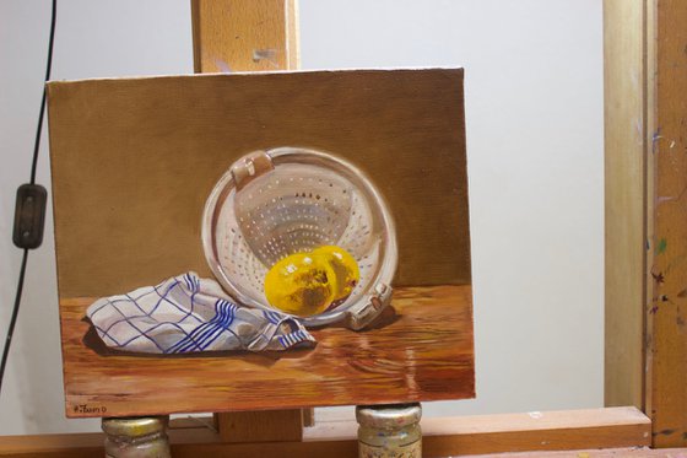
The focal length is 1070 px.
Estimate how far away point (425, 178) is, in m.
0.94
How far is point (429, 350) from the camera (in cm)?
95.4
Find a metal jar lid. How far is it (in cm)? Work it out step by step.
Pixel: (388, 415)
Endpoints: (356, 416), (421, 414)
Span in pixels = √((421 − 356)² + (416 − 414)²) = 65 px
Physical span ≈ 5.7 cm
Depth = focal length × physical span ÷ span in pixels = 1070 × 5.7 ÷ 65 = 93.8 cm
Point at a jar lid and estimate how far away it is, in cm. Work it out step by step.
Pixel: (135, 426)
Endpoints: (102, 427), (166, 424)
Span in pixels = √((166 − 102)² + (427 − 424)²) = 64 px
Physical span ≈ 5.6 cm
Depth = focal length × physical span ÷ span in pixels = 1070 × 5.6 ÷ 64 = 93.6 cm
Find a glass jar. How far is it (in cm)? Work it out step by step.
Pixel: (389, 431)
Endpoints: (358, 430), (421, 431)
Span in pixels = √((421 − 358)² + (431 − 430)²) = 63 px
Physical span ≈ 5.5 cm
Depth = focal length × physical span ÷ span in pixels = 1070 × 5.5 ÷ 63 = 93.4 cm
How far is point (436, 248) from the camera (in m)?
0.95
